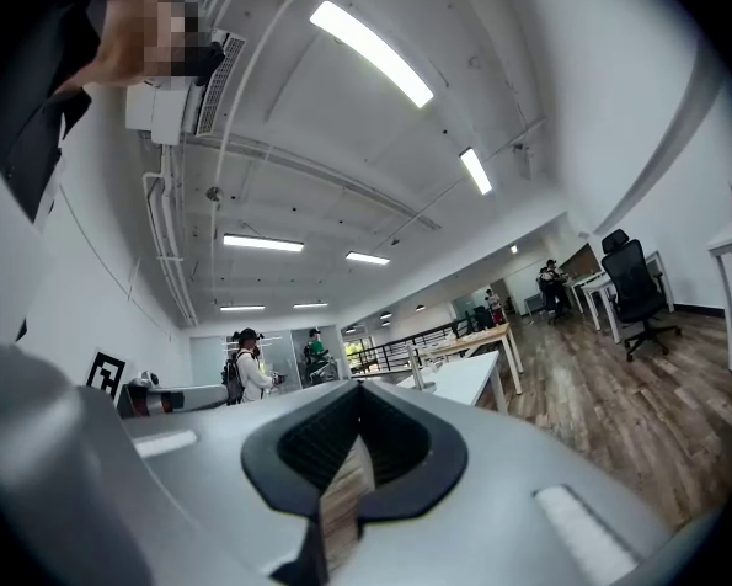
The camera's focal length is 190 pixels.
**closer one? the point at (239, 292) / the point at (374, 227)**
the point at (374, 227)

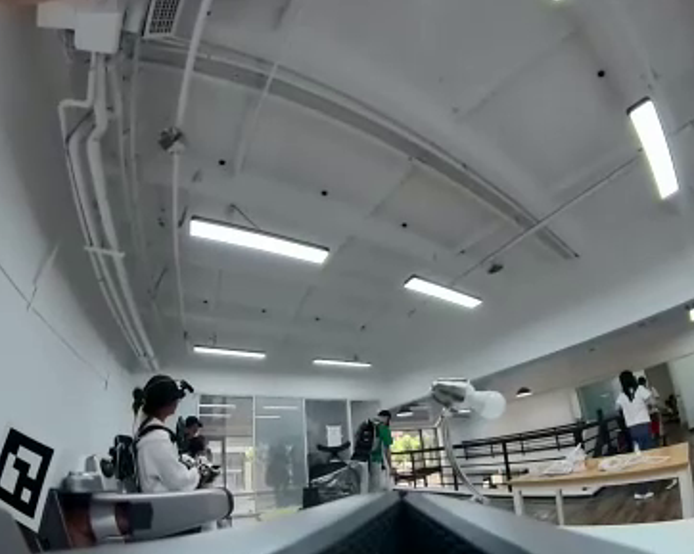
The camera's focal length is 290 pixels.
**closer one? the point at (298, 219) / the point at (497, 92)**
the point at (497, 92)

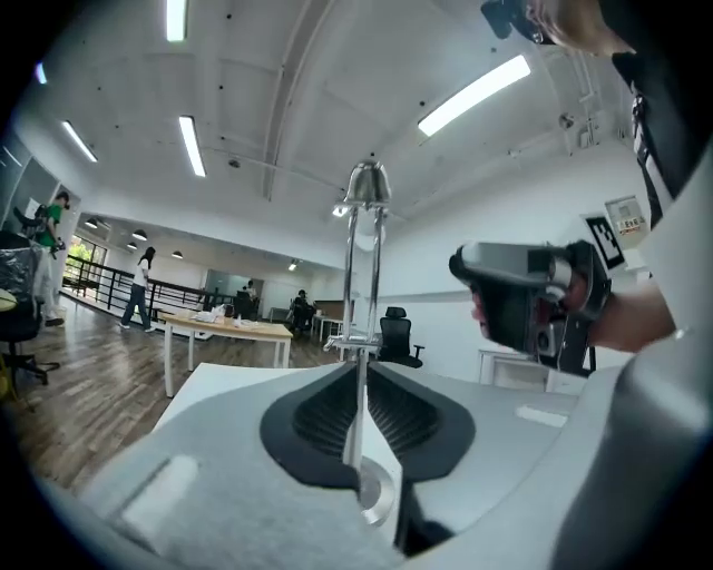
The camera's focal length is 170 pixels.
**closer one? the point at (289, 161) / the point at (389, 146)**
the point at (389, 146)

